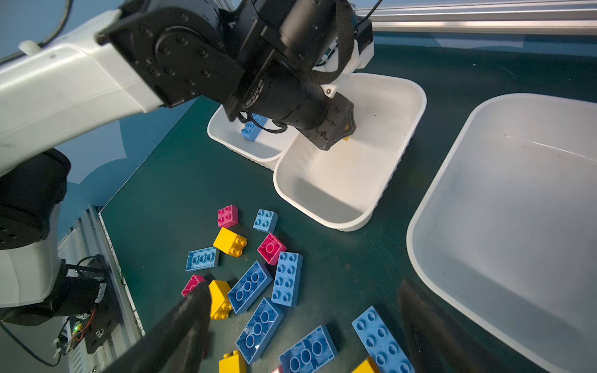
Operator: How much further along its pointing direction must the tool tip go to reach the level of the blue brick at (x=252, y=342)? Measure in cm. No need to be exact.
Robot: 9 centimetres
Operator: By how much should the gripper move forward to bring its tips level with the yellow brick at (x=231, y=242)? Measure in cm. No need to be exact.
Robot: 20 centimetres
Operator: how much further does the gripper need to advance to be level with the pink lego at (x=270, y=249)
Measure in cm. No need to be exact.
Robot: 18 centimetres
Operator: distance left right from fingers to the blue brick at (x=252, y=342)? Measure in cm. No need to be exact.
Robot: left: 6 centimetres
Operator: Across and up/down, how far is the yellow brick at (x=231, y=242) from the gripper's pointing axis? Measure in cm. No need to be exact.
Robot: left: 11 centimetres, down: 17 centimetres
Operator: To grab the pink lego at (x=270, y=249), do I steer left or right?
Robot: left
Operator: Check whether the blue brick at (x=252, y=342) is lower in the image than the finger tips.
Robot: yes
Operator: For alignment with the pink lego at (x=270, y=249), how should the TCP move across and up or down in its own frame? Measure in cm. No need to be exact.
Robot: left: 4 centimetres, down: 17 centimetres
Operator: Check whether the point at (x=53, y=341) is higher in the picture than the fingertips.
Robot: no
